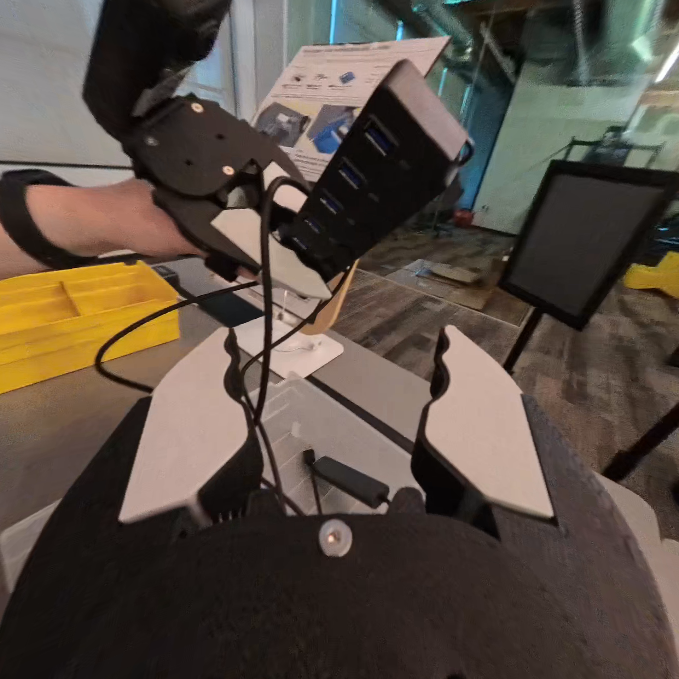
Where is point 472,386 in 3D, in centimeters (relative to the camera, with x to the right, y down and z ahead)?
(4.2, 1.5, 8.9)

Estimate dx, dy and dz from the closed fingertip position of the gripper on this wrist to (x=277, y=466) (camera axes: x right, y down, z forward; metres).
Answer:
(-0.082, 0.177, 0.236)

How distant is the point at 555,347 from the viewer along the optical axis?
226.3 cm

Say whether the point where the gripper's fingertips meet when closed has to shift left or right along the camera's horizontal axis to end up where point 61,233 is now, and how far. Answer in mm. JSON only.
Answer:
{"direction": "left", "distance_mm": 196}

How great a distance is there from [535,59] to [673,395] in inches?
241.71

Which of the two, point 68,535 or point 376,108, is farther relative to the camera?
point 376,108

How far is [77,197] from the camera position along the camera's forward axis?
0.20 m

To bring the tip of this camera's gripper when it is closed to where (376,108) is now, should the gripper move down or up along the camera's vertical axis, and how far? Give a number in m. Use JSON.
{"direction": "up", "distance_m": 0.079}

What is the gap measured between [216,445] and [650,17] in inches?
251.72

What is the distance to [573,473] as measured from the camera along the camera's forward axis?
0.212 feet

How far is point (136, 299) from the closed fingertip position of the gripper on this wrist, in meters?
0.69

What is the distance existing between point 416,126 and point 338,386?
0.46 meters

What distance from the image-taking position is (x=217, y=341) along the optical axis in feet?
0.37

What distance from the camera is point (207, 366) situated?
0.321ft

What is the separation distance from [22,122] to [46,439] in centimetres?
290.6

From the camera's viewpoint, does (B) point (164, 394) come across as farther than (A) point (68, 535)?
Yes

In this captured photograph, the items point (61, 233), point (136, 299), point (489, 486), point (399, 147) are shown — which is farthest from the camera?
point (136, 299)

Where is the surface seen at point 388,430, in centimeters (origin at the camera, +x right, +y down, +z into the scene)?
(7.8, 14.7, 45.8)

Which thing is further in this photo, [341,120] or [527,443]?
[341,120]

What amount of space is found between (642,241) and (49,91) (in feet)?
11.09

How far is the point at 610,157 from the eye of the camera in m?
4.74

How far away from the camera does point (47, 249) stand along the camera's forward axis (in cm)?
20.6

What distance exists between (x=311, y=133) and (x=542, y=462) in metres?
0.51

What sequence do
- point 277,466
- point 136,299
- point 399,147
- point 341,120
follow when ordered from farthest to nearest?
point 136,299 > point 341,120 > point 277,466 > point 399,147

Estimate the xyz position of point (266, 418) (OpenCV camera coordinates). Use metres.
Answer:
(-0.098, 0.106, 0.382)

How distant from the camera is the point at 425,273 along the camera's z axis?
11.160 feet

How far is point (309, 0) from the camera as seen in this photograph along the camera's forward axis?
267.5 cm
